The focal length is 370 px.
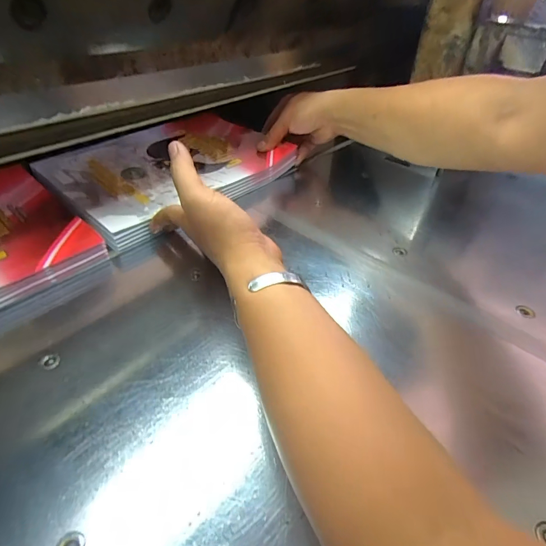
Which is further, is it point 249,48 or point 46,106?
point 249,48

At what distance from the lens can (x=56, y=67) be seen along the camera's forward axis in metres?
0.276

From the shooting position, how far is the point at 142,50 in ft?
1.037

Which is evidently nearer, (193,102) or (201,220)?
(201,220)

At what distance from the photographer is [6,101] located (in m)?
0.269

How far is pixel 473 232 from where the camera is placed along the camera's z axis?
66.0 cm

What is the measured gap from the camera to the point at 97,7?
0.261 metres

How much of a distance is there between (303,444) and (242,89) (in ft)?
1.308

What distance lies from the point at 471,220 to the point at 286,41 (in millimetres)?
444

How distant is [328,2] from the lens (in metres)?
0.427

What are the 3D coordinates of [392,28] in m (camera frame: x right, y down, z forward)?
(0.173, -0.355, 0.531)

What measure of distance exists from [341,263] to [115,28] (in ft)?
0.974

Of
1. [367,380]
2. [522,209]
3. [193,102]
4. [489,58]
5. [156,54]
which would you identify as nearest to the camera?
[367,380]

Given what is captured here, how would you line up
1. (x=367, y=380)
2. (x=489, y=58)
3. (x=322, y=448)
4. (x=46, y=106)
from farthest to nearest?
(x=489, y=58), (x=46, y=106), (x=367, y=380), (x=322, y=448)

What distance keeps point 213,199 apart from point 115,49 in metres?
0.148

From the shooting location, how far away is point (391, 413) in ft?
0.669

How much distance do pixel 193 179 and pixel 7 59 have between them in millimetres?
144

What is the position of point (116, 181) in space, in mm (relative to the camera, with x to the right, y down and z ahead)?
(-201, -118, 471)

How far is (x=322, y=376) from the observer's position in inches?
8.64

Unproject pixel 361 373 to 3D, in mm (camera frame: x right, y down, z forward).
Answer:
(55, 63, 227)

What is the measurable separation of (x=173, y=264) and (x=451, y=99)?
361 mm

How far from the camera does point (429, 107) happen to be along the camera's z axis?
1.322ft

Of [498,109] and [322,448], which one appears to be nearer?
[322,448]
